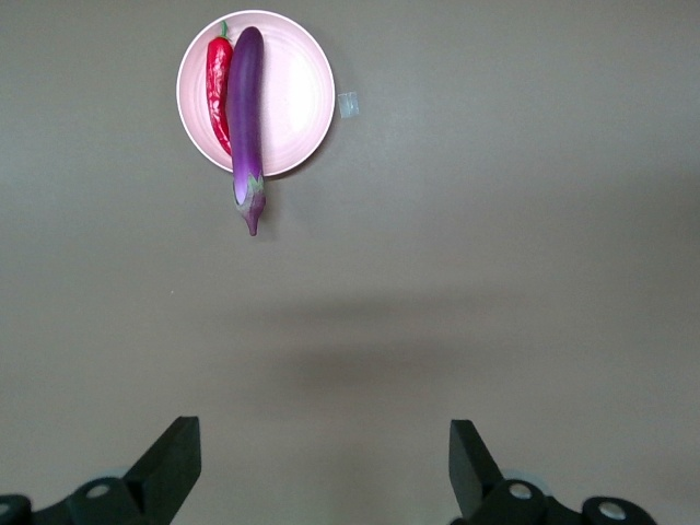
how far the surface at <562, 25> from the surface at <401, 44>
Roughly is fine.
It comes to 200mm.
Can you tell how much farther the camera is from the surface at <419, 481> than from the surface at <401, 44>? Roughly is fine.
Roughly 90mm.
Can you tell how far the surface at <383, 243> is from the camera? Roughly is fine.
Roughly 571mm from the viewpoint.
